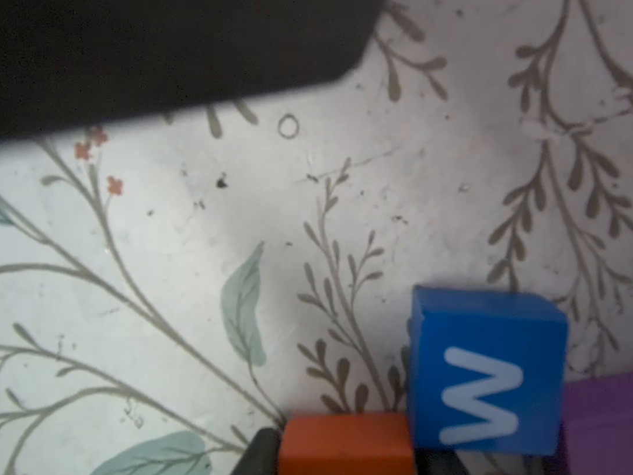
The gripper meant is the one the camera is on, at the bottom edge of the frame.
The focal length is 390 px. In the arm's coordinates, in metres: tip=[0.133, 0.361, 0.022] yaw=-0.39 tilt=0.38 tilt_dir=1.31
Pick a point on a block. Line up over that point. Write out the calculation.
Block: pixel (488, 339)
Spot straight below the gripper: (351, 458)
Error right in the image ≈ 0.029 m
Error up in the image ≈ 0.032 m
Image right, in the arm's axes = (cos(yaw), sin(yaw)) = (cos(-0.39), sin(-0.39)) = (0.925, -0.380)
Image up, in the arm's axes = (-sin(yaw), cos(yaw)) = (0.380, 0.925)
Move = error right · image right + error up · image up = 0.029 · (0.925, -0.380) + 0.032 · (0.380, 0.925) = (0.039, 0.019) m
Target = tip + move = (0.133, 0.361) + (0.039, 0.019) = (0.172, 0.380) m
Distance to move = √(0.039² + 0.019²) = 0.043 m
Already lined up (within 0.02 m)? 0.043 ≥ 0.02, so no
